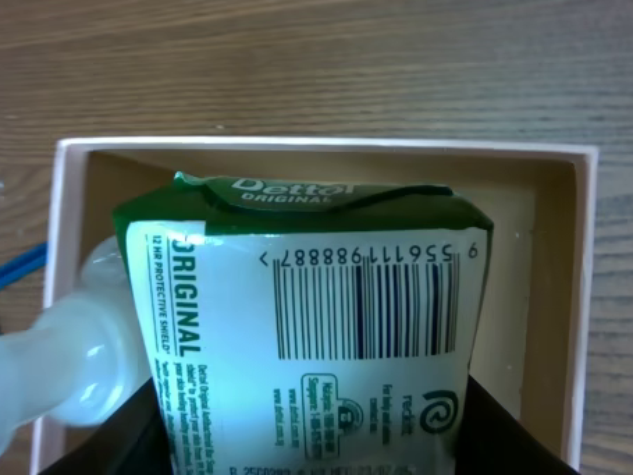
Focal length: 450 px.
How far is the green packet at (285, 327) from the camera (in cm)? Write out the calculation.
Real size ≈ 4.7 cm
Edges: (140, 321), (473, 337)
Size in the image = √((473 - 140)² + (337 - 321)²) = 333 px
Distance from the camera = focal length × real size / size in the image = 450 × 4.7 / 333 = 6.4 cm
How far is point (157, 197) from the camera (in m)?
0.070
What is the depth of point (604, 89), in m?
0.205
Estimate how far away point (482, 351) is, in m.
0.218
